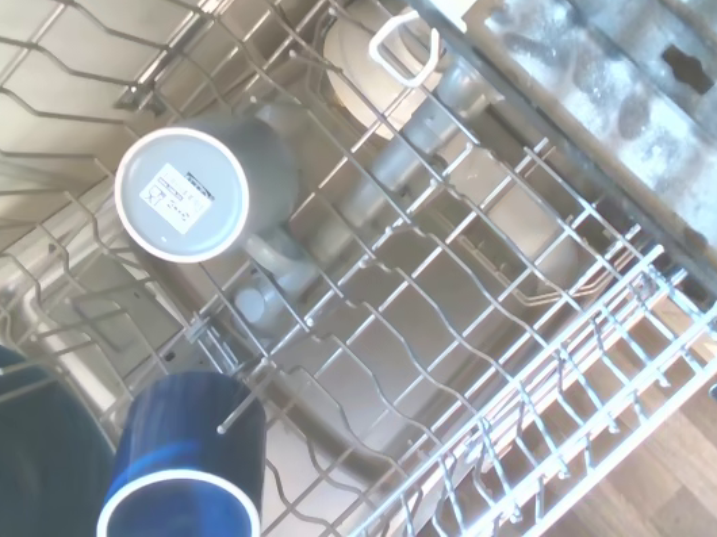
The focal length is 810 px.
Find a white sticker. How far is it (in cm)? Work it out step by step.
Pixel: (177, 198)
Endpoints: (155, 176), (199, 217)
Size in the image = √((199 − 155)² + (217 − 176)²) = 60 px
Real size ≈ 3.3 cm
Depth = focal length × real size ÷ size in the image = 810 × 3.3 ÷ 60 = 44.5 cm
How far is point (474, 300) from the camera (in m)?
0.552
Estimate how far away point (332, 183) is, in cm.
53.8
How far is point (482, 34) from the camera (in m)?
0.293
